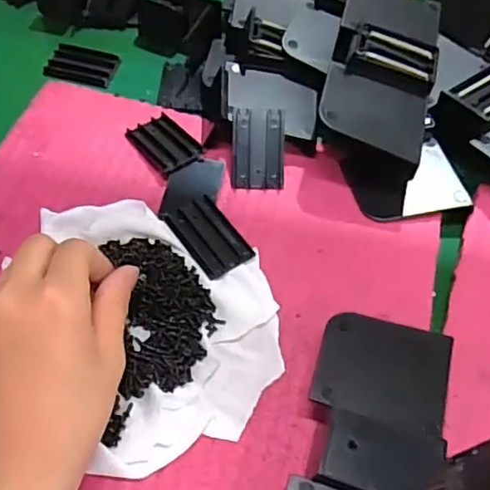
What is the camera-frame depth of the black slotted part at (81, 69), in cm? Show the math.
Edges: (49, 59), (115, 73)
Actual size parallel to the image plane ≈ 5.6 cm
Size in the image = √((115 - 49)² + (73 - 59)²) = 67 px
Focal length ≈ 600 px
Depth = focal length · actual size / size in the image = 600 · 5.6 / 67 = 50.1 cm
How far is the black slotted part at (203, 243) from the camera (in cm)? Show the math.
Edges: (183, 204), (234, 268)
Actual size parallel to the image plane ≈ 5.2 cm
Size in the image = √((234 - 183)² + (268 - 204)²) = 82 px
Depth = focal length · actual size / size in the image = 600 · 5.2 / 82 = 38.0 cm
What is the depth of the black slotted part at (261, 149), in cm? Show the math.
Edges: (258, 108), (257, 189)
Actual size parallel to the image plane ≈ 5.6 cm
Size in the image = √((258 - 257)² + (189 - 108)²) = 81 px
Depth = focal length · actual size / size in the image = 600 · 5.6 / 81 = 41.5 cm
